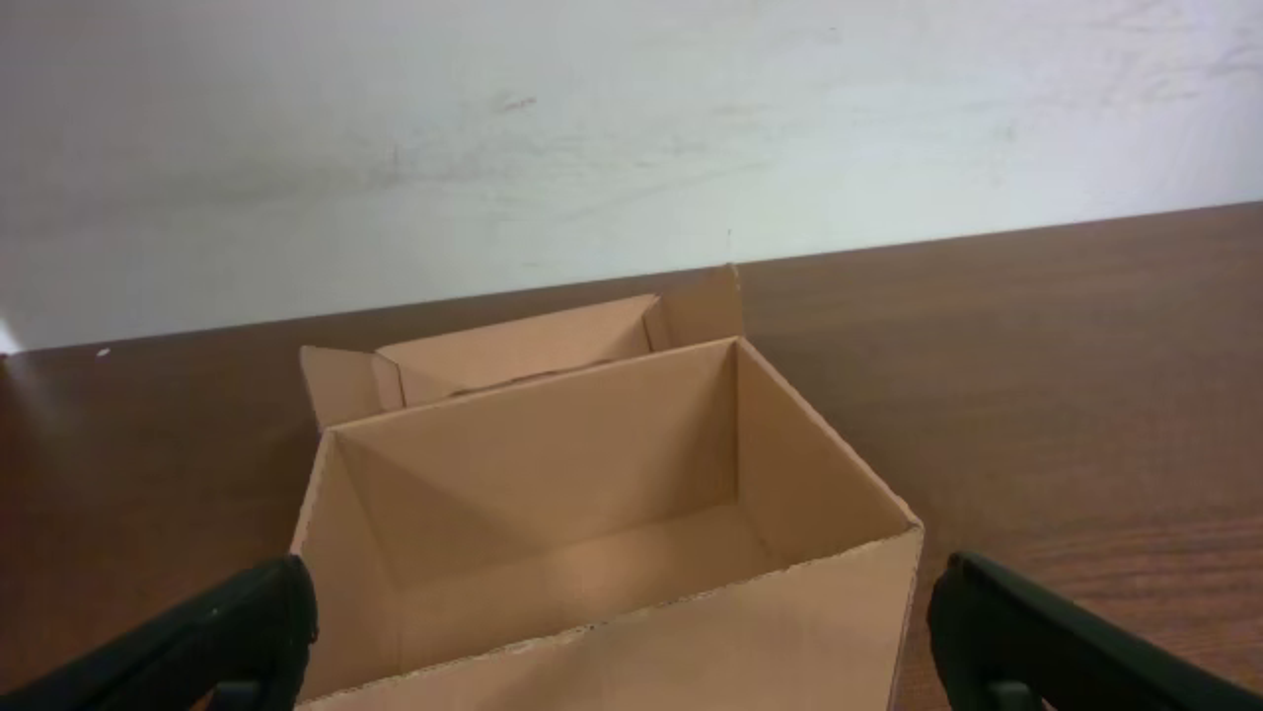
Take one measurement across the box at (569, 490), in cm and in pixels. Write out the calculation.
Actual span ≈ 20.4 cm
Opposite edges: (308, 492), (886, 488)
Span in pixels = sqrt((886 - 308)^2 + (492 - 488)^2) = 578 px
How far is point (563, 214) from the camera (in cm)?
59.8
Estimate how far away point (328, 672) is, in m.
0.21
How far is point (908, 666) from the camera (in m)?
0.26
